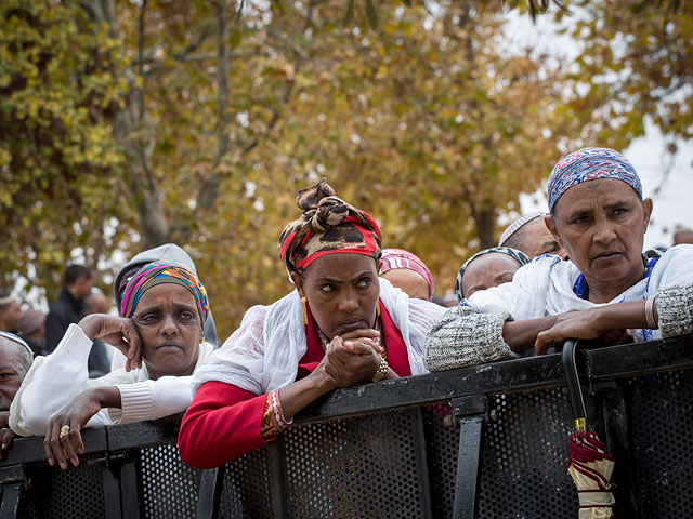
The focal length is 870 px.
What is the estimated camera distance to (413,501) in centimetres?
250

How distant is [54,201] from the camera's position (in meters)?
13.0

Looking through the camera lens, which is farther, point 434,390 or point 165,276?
point 165,276

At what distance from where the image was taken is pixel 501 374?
233cm

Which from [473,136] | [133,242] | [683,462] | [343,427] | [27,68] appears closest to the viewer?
[683,462]

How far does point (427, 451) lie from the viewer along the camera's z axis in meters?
2.49

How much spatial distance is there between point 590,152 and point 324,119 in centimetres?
1432

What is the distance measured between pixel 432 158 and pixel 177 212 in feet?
14.0

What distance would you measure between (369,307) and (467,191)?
553 inches

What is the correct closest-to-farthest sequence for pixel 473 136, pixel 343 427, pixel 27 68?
pixel 343 427
pixel 27 68
pixel 473 136

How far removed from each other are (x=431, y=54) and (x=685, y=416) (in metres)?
11.7

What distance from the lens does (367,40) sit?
13.5m

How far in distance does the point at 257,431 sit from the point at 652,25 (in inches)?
416

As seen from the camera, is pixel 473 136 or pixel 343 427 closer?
pixel 343 427

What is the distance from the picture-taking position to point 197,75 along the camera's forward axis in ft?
43.7

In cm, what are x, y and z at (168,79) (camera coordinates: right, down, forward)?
(-264, -267, 1284)

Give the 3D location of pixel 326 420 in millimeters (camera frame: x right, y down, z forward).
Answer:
(-62, 496, 2672)

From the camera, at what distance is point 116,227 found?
16.8 m

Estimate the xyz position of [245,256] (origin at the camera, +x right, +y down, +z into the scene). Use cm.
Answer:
(-190, -5, 1625)

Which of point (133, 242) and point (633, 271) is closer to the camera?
point (633, 271)

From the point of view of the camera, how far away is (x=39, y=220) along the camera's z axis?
13156mm

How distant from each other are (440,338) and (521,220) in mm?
2128

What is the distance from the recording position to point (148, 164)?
40.3 feet
